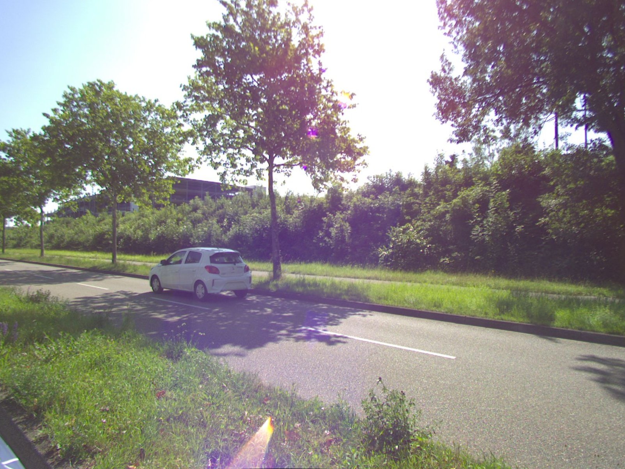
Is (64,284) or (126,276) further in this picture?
(126,276)

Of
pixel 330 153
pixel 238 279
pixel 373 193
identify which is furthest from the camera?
pixel 373 193

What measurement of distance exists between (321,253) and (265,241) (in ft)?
18.7

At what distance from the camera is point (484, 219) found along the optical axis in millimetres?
23703

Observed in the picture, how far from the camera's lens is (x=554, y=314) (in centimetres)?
823

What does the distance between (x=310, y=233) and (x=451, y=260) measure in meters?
11.5

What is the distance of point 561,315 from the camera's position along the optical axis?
8013 millimetres

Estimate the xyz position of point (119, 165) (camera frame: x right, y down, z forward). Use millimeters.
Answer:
(-10801, -3748, 21165)

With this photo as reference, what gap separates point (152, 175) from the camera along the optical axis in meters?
23.5

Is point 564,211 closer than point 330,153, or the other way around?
point 330,153

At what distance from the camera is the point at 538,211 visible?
832 inches

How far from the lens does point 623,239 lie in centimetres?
1713

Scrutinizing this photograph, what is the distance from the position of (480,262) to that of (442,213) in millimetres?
4474

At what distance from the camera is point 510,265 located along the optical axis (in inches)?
760

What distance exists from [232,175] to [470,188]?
50.8 ft

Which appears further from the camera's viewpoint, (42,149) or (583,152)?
(42,149)

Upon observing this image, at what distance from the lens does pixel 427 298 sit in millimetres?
10347

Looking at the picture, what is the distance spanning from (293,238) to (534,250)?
15278 millimetres

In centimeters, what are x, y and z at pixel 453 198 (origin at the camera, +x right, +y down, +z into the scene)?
(903, -226, 2573)

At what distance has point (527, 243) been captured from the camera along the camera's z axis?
65.3 ft

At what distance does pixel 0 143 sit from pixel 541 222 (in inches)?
1629

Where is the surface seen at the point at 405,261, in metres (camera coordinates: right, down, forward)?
(5.10, 1.44, 21.92)

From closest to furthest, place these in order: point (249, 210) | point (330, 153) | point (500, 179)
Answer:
1. point (330, 153)
2. point (500, 179)
3. point (249, 210)
